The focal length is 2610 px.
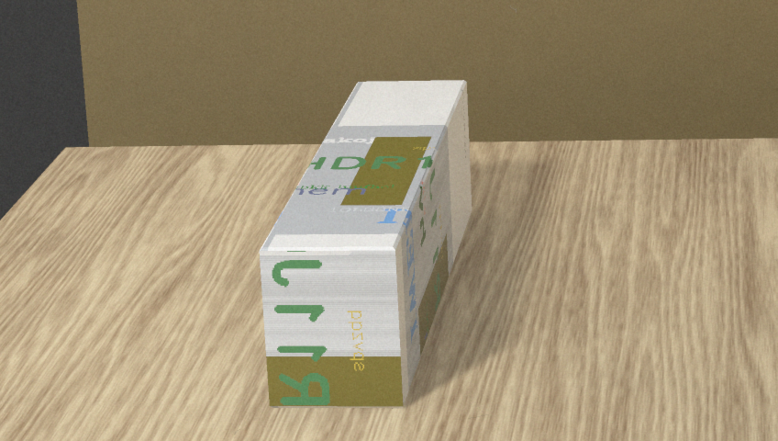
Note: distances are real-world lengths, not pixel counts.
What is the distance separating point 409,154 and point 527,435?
12.7 cm

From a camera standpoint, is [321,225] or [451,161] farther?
[451,161]

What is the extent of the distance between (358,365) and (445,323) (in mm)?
73

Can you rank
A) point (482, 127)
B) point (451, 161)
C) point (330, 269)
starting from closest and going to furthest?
point (330, 269) < point (451, 161) < point (482, 127)

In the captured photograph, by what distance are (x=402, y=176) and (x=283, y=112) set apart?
0.304 meters

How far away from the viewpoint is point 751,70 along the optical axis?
3.418ft

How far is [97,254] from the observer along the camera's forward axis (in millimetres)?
870

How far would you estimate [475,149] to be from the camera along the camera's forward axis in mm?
972

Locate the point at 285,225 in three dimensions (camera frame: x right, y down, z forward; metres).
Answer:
(-0.029, 0.001, 0.732)

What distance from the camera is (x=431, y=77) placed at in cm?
105.9

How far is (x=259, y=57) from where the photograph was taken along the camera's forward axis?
1.066 m

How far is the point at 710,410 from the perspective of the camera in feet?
2.328

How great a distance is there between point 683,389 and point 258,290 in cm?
16.1

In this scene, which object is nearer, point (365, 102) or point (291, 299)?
point (291, 299)

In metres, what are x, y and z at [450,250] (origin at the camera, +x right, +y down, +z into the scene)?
(0.019, 0.009, 0.831)

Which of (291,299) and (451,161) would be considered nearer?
(291,299)

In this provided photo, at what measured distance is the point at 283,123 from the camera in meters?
1.073

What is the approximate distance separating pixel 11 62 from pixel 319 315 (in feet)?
12.640

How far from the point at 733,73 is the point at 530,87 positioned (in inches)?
3.21

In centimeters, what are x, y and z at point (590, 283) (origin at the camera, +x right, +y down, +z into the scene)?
(6.3, 2.0, 81.7)

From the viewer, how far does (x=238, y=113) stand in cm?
107.4

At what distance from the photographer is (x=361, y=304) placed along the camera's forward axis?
0.714 meters

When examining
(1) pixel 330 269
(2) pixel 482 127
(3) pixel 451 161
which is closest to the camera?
(1) pixel 330 269
